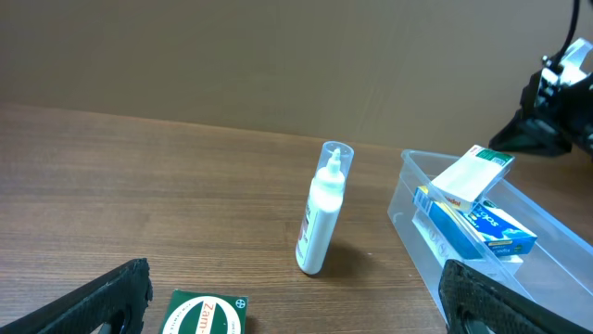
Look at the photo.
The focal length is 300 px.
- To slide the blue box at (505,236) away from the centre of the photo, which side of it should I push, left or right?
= left
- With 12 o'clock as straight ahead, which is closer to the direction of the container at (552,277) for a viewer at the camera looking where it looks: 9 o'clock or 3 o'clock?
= 3 o'clock
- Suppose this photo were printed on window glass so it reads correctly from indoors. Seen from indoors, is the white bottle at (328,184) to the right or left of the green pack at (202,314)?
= right
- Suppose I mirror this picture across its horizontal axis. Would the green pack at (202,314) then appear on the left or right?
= left
